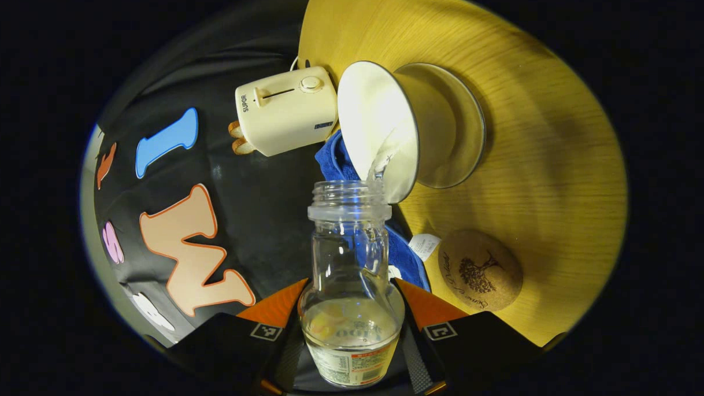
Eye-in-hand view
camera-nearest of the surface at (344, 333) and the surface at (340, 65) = The surface at (344, 333)
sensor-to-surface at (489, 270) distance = 11 centimeters
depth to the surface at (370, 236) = 9 centimeters
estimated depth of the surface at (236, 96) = 21 centimeters
